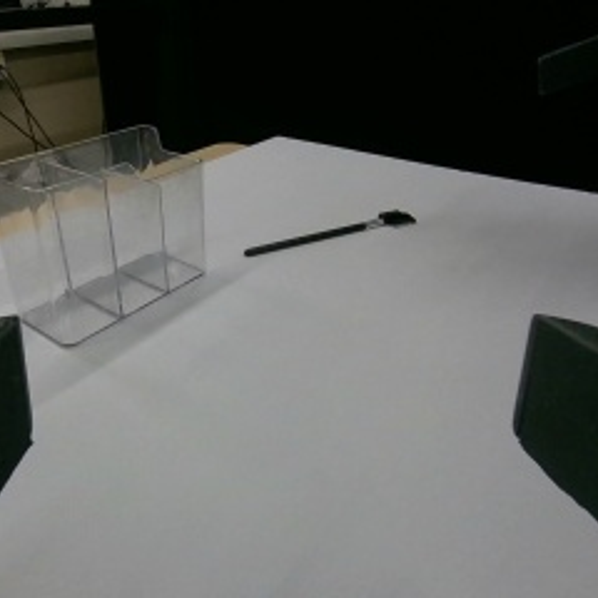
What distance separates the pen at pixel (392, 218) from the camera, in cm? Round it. From the viewpoint of this photo, the pen at pixel (392, 218) is 48 centimeters away.
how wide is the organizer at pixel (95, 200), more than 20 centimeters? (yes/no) no
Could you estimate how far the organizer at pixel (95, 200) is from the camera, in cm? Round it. The camera is separated from the organizer at pixel (95, 200) by 30 centimeters.
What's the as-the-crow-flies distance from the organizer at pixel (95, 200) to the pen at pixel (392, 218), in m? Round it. The 3D distance between the organizer at pixel (95, 200) and the pen at pixel (392, 218) comes to 0.28 meters.
